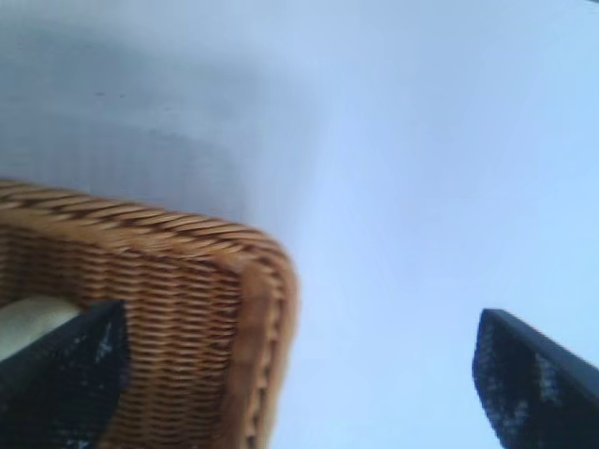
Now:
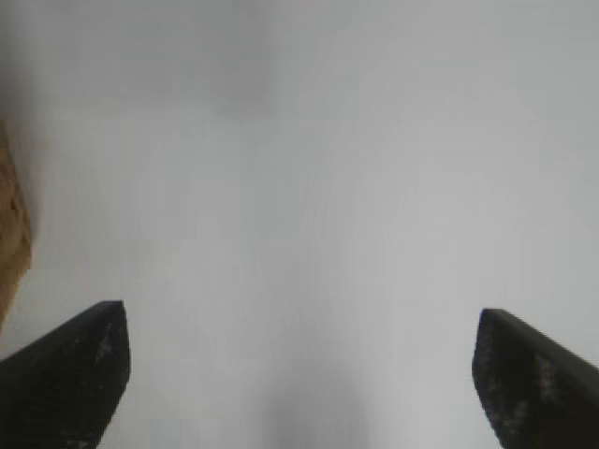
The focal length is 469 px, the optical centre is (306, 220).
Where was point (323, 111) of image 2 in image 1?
hidden
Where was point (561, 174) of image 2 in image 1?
out of view
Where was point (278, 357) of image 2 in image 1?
out of view
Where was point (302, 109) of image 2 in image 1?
hidden
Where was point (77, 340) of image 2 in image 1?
on the gripper
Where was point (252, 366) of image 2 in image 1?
out of view
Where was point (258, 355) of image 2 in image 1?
out of view
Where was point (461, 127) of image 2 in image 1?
out of view
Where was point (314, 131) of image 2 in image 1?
hidden
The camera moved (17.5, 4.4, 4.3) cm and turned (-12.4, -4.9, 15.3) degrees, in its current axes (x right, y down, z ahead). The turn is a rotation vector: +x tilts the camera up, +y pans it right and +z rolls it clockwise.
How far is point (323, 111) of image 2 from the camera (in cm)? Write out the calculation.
In image 1: hidden, so can't triangulate
Depth ≈ 27.8 cm
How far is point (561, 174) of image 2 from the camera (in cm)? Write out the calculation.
In image 1: out of view, so can't triangulate
Depth ≈ 29.8 cm
